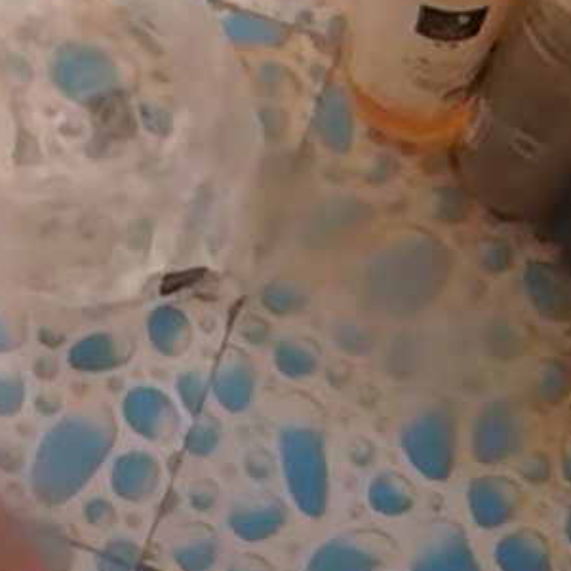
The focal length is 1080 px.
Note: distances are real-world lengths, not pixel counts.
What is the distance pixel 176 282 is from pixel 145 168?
6.2 cm

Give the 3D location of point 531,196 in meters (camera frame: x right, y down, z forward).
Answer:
(0.126, -0.046, 0.556)

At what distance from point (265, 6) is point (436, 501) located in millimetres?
289

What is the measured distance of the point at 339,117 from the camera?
23.50 inches

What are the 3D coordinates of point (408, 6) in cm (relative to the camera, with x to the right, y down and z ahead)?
(5.5, -12.5, 47.5)

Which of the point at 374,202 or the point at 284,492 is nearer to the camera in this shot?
the point at 284,492

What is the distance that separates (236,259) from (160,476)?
10.7 centimetres

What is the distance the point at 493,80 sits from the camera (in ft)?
1.650

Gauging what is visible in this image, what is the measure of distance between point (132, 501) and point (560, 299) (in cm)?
24.0

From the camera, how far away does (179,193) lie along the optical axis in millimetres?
543

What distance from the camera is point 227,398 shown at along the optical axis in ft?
1.752

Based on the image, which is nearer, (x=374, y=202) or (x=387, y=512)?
(x=387, y=512)

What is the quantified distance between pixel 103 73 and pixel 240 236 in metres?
0.134

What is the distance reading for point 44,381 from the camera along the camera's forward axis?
1.719ft

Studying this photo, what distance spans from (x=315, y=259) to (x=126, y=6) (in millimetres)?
181

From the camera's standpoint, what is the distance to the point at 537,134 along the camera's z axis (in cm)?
49.4

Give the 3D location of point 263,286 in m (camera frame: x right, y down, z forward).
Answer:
(-0.011, 0.000, 0.546)

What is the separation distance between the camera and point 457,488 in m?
0.527

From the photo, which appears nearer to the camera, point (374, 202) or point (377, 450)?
point (377, 450)

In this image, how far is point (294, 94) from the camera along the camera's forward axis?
0.604 metres

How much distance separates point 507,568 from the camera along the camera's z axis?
515 mm
